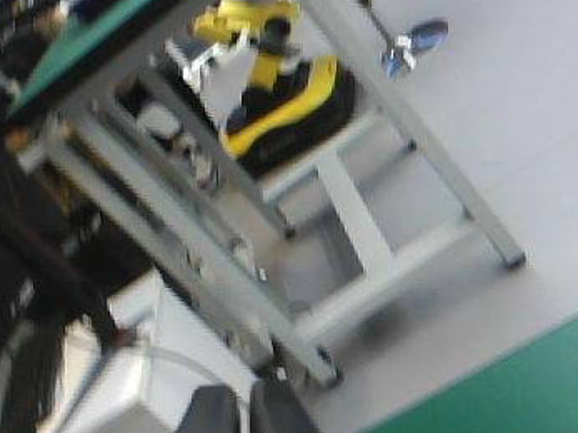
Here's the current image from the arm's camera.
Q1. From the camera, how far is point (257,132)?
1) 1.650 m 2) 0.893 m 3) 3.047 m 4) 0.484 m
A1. 3) 3.047 m

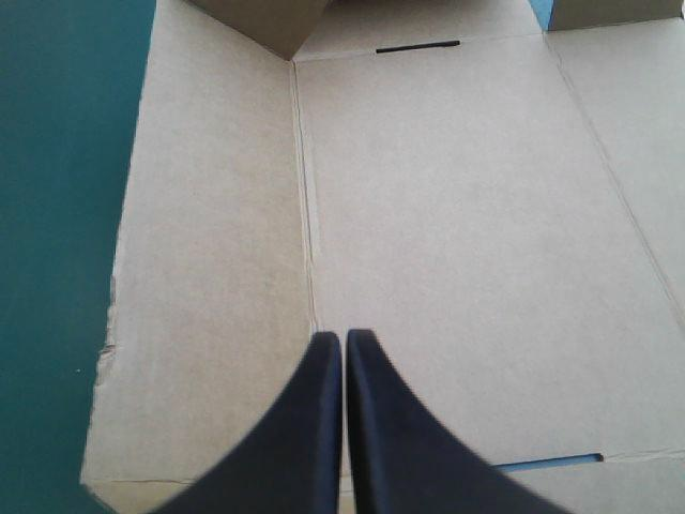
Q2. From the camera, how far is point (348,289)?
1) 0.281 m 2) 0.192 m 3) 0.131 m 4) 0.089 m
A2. 1) 0.281 m

